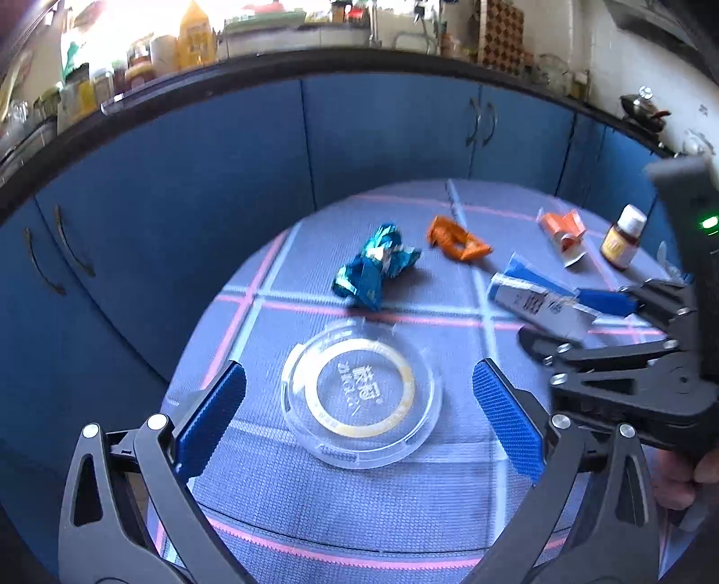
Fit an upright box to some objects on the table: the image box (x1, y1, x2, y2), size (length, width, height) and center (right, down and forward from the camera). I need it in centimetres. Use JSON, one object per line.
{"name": "teal foil wrapper", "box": [332, 223, 421, 311], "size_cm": [6.7, 3.3, 3.1], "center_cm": [1.3, -1.3, 18.7]}

